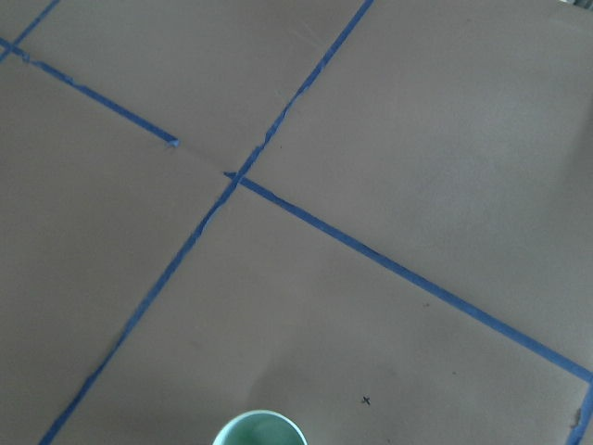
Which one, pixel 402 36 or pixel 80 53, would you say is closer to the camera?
pixel 402 36

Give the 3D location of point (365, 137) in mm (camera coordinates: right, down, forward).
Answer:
(77, -95, 486)

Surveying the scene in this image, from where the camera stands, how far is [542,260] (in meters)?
0.42

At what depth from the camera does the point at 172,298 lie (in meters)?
0.44

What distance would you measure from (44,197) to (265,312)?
298mm

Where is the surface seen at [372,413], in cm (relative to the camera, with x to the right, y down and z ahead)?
(6.7, 17.4, 38.8)

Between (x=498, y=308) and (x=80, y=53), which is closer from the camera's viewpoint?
(x=498, y=308)

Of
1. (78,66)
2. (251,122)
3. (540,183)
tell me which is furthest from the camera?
(78,66)

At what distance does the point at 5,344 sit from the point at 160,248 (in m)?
0.19

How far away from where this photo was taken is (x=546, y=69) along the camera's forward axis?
1.620 ft

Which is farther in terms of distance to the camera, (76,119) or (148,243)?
(76,119)

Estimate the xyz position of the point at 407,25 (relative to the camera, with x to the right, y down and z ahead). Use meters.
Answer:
(0.137, -0.244, 0.535)

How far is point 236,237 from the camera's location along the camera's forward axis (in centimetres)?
45.9

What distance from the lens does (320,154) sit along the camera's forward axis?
0.48 m

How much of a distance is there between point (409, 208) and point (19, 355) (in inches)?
16.96

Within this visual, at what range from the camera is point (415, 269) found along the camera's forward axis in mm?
428

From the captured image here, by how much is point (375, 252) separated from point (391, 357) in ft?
0.34

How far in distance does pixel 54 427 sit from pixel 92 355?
7.2 centimetres

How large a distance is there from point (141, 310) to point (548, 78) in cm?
51.8

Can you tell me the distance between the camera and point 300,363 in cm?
40.8

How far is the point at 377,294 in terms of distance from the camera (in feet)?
1.39

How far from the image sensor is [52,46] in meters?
0.58

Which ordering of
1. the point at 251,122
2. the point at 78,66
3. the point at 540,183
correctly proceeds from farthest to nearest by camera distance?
the point at 78,66 → the point at 251,122 → the point at 540,183
